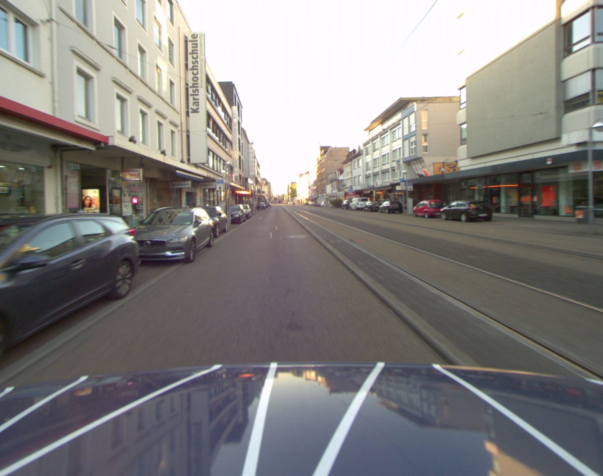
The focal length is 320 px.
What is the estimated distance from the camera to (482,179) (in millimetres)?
27462

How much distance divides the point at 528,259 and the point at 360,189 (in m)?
52.8

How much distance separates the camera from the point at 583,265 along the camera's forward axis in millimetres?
7669

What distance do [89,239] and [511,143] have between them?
26.1 meters

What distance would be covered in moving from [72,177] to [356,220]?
18.1 m

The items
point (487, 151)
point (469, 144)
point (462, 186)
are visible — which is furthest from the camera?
point (462, 186)

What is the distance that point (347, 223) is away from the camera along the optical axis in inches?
808

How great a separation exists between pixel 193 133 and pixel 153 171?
8.61 m

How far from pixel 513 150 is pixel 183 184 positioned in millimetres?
22538

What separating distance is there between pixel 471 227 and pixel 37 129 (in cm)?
1988

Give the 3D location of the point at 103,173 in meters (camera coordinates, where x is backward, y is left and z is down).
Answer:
(-12.22, 8.27, -2.67)

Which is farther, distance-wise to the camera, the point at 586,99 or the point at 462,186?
the point at 462,186

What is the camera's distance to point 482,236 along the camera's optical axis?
46.6ft

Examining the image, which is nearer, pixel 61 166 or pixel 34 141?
pixel 34 141

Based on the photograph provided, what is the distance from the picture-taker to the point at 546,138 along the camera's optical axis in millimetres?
19825

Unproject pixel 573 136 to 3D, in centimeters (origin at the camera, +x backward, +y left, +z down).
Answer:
(-1662, -1343, -516)

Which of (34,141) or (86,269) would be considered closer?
(86,269)

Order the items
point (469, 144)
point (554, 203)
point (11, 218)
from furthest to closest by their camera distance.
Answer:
point (469, 144) > point (554, 203) > point (11, 218)

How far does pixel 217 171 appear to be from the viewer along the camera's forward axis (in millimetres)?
34090

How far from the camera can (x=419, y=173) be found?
1607 inches

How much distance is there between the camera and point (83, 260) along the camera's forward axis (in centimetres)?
410

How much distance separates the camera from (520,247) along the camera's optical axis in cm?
1033

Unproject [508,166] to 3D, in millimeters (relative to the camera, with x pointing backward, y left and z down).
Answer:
(-20781, -12902, -4623)
